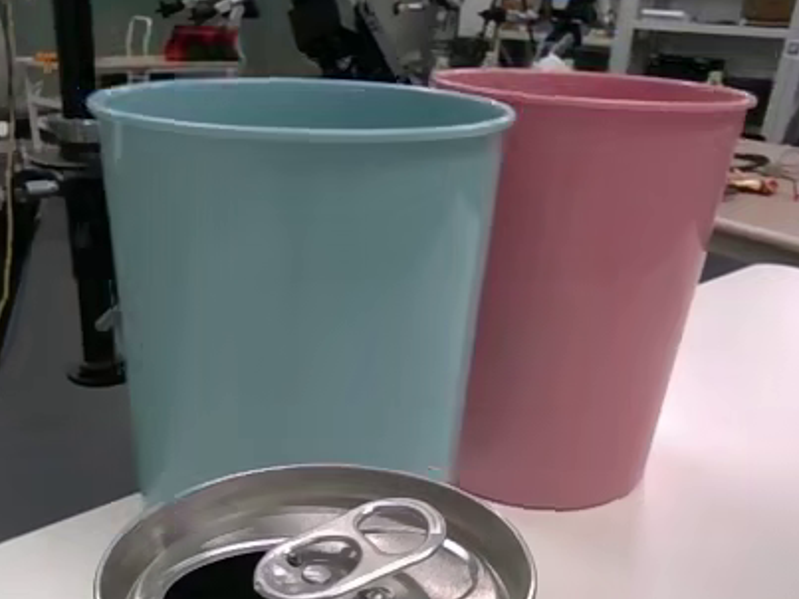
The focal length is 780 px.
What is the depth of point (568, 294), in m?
0.384
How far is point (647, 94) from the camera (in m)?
0.457
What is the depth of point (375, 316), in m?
0.271
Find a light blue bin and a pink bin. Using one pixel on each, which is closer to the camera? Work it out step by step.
Light blue bin: at (300, 290), depth ≈ 25.9 cm
Pink bin: at (595, 278), depth ≈ 37.8 cm
Comparison: 25.9 < 37.8
Answer: light blue bin
